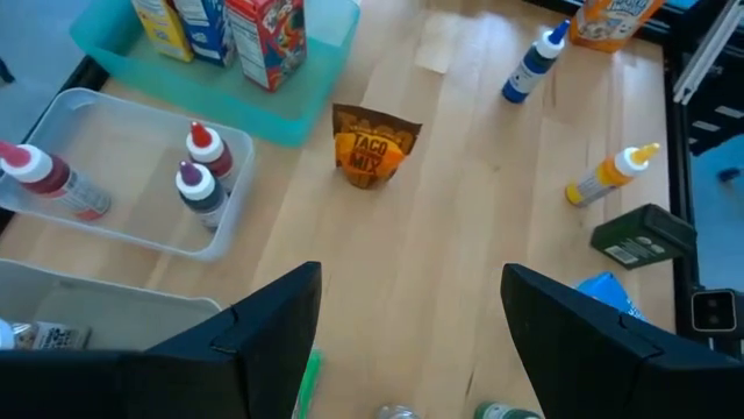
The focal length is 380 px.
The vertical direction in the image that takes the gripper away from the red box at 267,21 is down.
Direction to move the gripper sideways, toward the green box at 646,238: right.
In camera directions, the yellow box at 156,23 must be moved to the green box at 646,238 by 52 cm to the right, 23 cm down and 2 cm back.
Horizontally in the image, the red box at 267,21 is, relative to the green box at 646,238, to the left.
